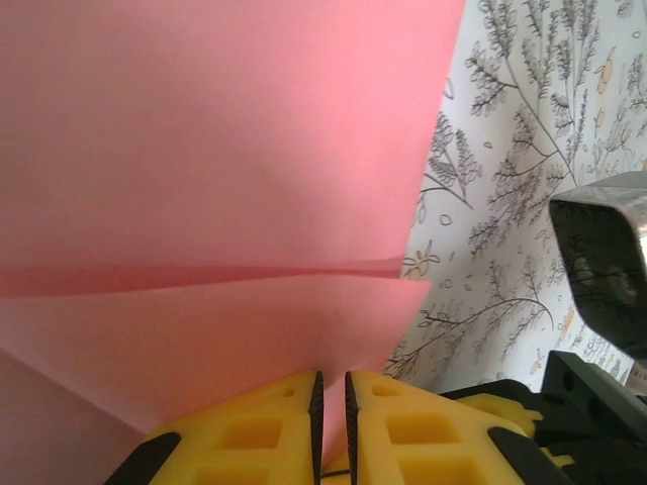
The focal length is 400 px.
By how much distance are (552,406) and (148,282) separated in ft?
0.380

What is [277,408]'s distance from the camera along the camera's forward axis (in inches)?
2.79

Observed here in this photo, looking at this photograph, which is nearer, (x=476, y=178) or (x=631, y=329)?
(x=631, y=329)

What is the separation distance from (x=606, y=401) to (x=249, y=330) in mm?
105

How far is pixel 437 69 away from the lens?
9.5 cm

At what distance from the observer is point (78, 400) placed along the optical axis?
0.199 ft

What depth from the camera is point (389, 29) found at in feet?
0.267

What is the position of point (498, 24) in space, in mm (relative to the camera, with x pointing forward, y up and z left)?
(106, 59, -47)

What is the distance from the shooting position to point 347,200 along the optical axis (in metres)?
0.084

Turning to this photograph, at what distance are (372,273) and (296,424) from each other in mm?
42

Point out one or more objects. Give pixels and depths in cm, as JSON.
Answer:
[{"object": "paper", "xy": [223, 152], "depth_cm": 6.3}]

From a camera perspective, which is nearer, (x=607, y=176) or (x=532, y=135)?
(x=532, y=135)

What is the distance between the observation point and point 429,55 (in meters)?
0.092

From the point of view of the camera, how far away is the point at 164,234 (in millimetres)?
61

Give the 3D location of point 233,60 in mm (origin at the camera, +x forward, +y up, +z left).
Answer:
(61, 28, 15)

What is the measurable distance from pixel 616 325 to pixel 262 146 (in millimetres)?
100

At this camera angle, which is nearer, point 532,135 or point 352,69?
point 352,69

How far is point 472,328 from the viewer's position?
15.1 cm
